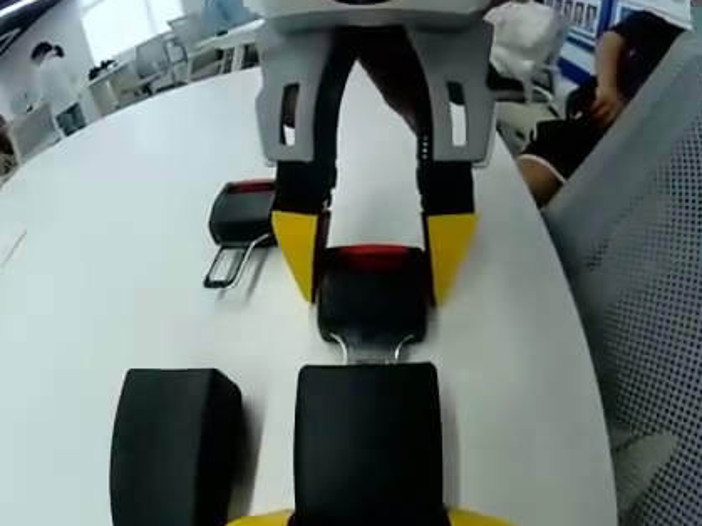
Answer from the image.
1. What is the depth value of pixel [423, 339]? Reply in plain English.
The distance from the camera to pixel [423, 339] is 16.0 centimeters.
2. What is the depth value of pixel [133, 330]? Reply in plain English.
The distance from the camera to pixel [133, 330] is 18.2 centimeters.
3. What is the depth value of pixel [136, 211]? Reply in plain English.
The distance from the camera to pixel [136, 211] is 27.3 centimeters.
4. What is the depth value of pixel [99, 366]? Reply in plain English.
The distance from the camera to pixel [99, 366] is 16.7 centimeters.
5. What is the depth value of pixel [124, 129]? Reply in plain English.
The distance from the camera to pixel [124, 129] is 47.7 centimeters.
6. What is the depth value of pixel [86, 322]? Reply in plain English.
The distance from the camera to pixel [86, 322] is 19.2 centimeters.
